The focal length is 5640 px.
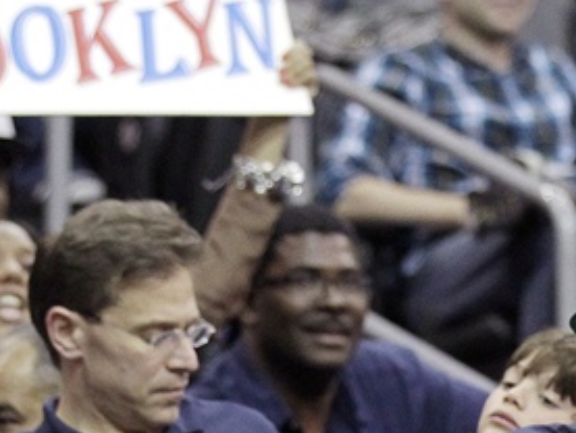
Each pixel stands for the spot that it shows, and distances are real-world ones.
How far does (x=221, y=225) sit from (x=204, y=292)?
0.52 ft

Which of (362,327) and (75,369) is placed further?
(362,327)

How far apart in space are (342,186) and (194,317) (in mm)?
5137

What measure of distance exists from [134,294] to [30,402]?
4.06ft

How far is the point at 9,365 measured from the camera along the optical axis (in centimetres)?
1121

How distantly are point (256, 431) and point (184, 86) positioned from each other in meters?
1.70

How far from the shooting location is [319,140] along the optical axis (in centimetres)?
1583

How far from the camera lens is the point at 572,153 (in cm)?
1607

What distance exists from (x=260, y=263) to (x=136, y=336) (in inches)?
111

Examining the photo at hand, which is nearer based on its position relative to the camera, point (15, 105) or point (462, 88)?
point (15, 105)

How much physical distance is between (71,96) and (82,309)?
189 cm

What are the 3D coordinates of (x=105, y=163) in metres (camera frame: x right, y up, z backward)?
(-0.53, 0.15, -16.30)

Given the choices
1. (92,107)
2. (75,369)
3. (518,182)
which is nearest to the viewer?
(75,369)

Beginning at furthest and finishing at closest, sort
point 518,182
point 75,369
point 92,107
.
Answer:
point 518,182 → point 92,107 → point 75,369

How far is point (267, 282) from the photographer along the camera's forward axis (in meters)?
12.8

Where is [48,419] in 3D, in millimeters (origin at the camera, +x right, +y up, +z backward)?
(-426, -361, -10061)

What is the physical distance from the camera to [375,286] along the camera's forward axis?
1550 centimetres

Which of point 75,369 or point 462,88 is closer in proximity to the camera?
point 75,369

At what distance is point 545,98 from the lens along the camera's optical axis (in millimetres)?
16023

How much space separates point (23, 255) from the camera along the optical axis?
12101mm

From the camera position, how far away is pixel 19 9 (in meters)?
12.1

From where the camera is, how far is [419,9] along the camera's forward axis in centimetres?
1684

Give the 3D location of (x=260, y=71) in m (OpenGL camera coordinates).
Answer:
(-0.06, 0.31, -12.11)
